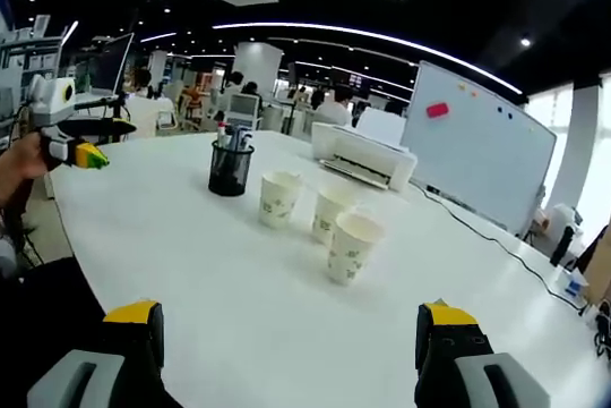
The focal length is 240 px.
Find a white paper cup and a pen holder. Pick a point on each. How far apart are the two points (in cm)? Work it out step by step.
White paper cup: pixel (280, 186), depth: about 37.4 cm
Pen holder: pixel (229, 163), depth: about 45.1 cm
Offset in the image plane: about 11.5 cm
Depth offset = 45.1 - 37.4 = 7.7 cm
Distance = sqrt(offset in the image plane^2 + depth offset^2) = sqrt(11.5^2 + 7.7^2) = 13.8 cm
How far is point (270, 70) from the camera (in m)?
4.83
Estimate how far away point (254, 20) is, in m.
3.87
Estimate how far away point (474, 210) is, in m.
0.95
